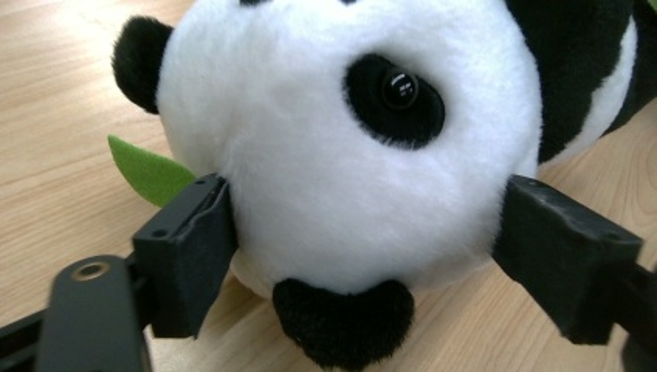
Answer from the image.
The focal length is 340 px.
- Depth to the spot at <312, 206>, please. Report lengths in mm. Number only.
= 78
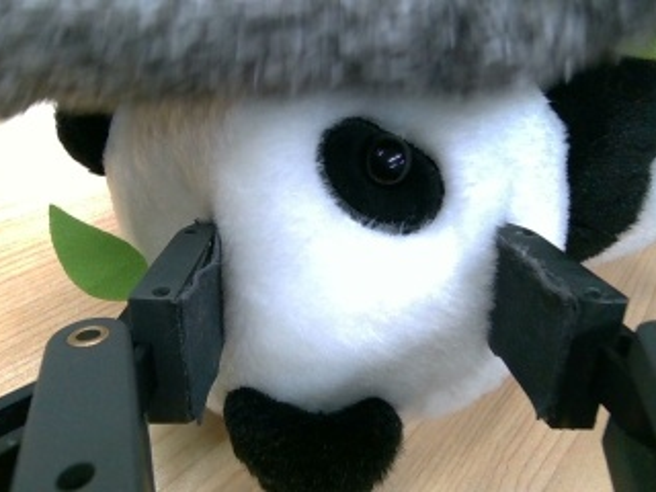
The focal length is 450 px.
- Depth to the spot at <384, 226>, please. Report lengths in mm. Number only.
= 97
